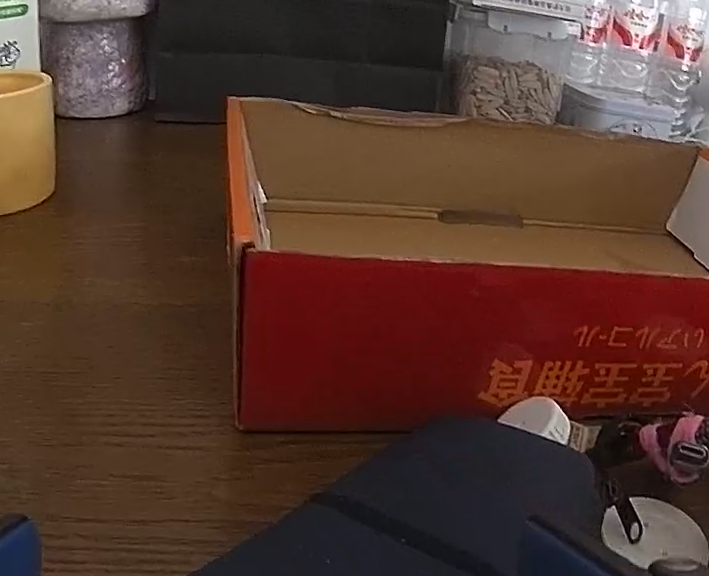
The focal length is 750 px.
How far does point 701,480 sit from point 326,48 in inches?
19.23

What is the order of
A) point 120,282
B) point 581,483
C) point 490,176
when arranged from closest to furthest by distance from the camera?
point 581,483, point 120,282, point 490,176

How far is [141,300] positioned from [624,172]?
1.061 feet

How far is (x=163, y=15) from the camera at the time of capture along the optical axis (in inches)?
23.56

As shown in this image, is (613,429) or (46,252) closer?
(613,429)

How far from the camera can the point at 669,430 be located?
231 millimetres

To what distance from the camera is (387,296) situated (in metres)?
0.23

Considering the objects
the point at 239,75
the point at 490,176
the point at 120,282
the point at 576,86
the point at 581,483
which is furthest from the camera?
the point at 576,86

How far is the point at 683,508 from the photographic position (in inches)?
9.47

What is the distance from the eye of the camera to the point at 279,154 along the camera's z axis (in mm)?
436

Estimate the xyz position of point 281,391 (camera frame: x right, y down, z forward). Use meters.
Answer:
(-0.024, 0.035, 0.249)

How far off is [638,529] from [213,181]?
14.44 inches

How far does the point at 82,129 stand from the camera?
0.59 m

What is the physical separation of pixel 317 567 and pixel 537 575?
0.213ft

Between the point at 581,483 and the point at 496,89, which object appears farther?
the point at 496,89

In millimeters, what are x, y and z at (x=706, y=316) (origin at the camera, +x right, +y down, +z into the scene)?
(133, 9, 261)

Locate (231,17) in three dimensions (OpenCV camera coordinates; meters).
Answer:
(-0.101, -0.234, 0.607)

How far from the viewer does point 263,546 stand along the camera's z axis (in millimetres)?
179

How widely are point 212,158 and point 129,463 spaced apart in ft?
1.14

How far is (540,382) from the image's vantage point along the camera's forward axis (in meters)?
0.26

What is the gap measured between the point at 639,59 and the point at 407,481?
0.67 meters

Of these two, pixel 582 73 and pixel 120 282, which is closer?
pixel 120 282

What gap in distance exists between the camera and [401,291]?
0.23 metres
